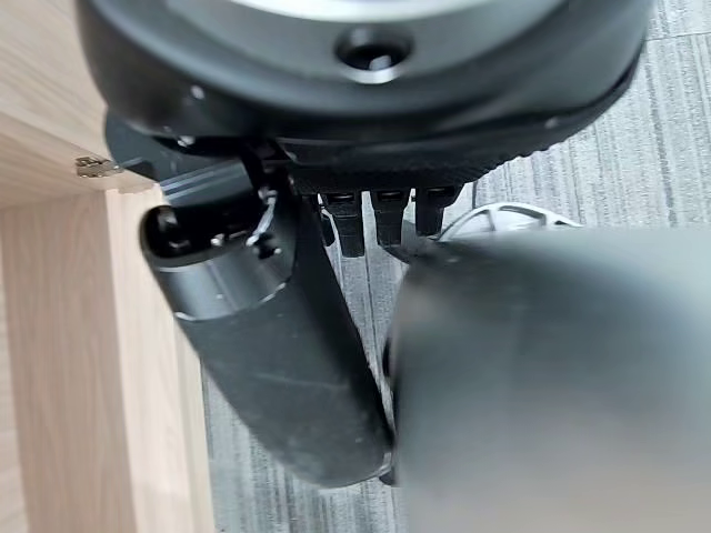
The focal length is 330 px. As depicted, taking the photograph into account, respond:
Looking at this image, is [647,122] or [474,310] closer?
[474,310]

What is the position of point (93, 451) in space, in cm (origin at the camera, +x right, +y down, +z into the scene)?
(-43.4, 28.8, 55.4)

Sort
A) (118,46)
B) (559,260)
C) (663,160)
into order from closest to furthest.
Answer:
1. (118,46)
2. (559,260)
3. (663,160)

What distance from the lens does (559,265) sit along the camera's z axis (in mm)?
66

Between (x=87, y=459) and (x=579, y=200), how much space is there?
0.903 meters

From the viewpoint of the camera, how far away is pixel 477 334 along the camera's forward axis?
0.068 m

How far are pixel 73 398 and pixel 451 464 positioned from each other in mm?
717

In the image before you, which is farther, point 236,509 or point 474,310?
point 236,509

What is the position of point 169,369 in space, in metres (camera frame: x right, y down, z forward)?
(-0.298, 0.147, 0.538)

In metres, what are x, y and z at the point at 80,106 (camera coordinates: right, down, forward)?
(-0.283, -0.177, 0.344)

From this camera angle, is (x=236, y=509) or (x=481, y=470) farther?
(x=236, y=509)

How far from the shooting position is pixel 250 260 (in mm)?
66

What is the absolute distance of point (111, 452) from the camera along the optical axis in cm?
54.9

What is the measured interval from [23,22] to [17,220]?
1.633 ft

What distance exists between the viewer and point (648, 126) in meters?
0.514

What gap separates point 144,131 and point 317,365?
0.059 meters

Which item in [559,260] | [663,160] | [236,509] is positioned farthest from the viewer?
[236,509]

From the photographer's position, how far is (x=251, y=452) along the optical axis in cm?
57.9

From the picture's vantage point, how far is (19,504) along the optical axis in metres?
0.573

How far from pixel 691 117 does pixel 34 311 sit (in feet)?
3.656

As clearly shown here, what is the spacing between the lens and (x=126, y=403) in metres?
0.547

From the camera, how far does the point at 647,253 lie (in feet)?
0.213

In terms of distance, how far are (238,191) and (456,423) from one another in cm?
6.3
